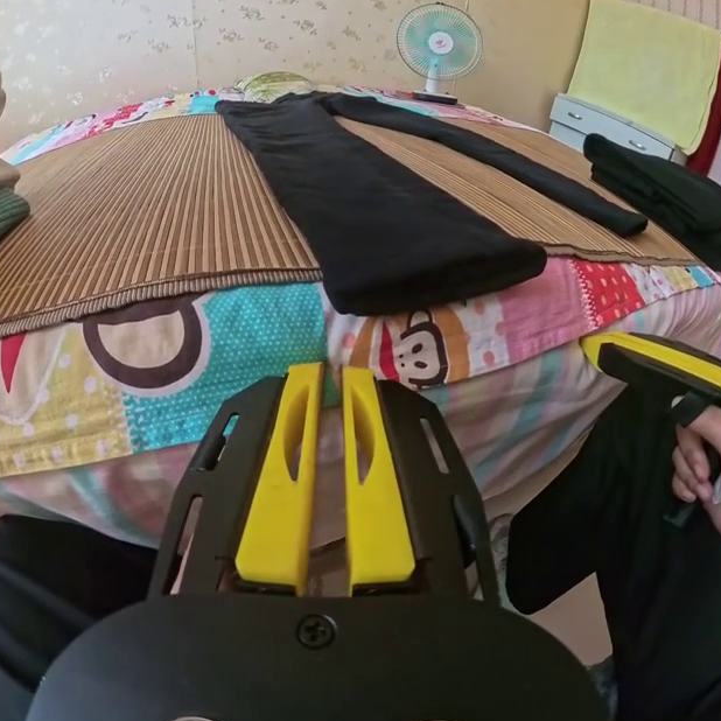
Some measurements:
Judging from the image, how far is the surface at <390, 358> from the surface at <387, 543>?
141 mm
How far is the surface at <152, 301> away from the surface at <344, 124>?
677 mm
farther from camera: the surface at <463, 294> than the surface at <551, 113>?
no
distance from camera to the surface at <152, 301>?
170 mm
